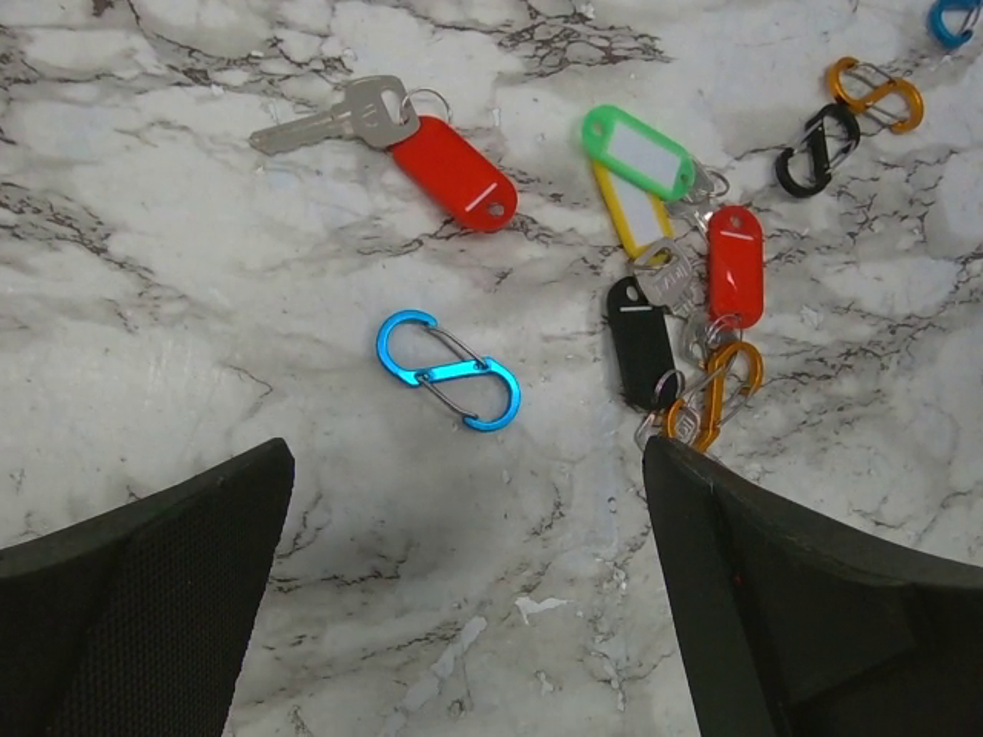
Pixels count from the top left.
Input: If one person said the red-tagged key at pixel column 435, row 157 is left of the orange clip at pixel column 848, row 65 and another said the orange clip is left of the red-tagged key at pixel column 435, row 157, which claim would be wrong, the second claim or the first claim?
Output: the second claim
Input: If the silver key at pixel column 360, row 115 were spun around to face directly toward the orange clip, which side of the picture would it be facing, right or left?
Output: right
